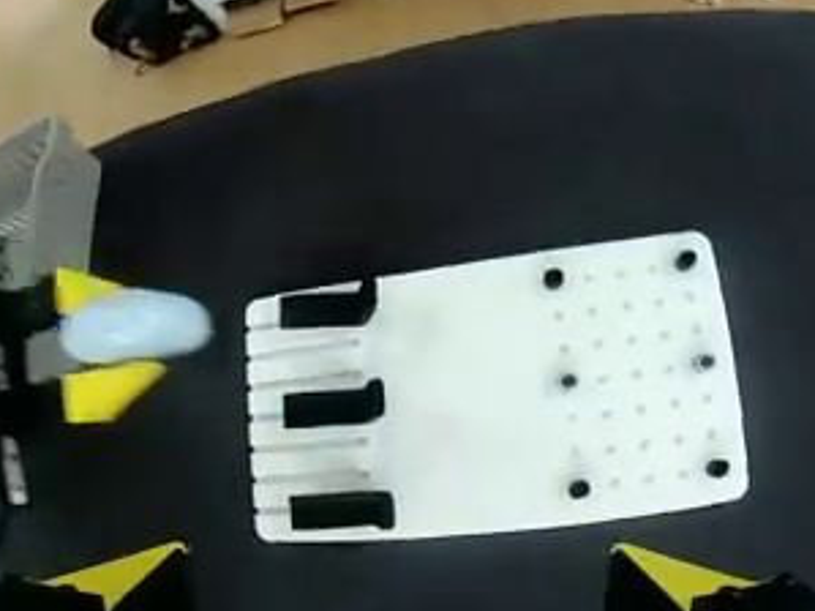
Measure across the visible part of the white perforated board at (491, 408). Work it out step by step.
Actual size ≈ 15.6 cm
Opposite edges: (472, 266), (508, 531)
Apparent size = √((508 - 472)² + (531 - 266)²) = 267 px
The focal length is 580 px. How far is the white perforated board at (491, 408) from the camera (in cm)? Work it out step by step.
Depth = focal length · actual size / apparent size = 580 · 15.6 / 267 = 33.9 cm
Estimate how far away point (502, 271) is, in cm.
33.8
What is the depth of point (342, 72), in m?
0.403
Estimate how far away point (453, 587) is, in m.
0.316
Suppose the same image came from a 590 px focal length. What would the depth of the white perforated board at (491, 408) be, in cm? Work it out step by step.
Depth = focal length · actual size / apparent size = 590 · 15.6 / 267 = 34.5 cm
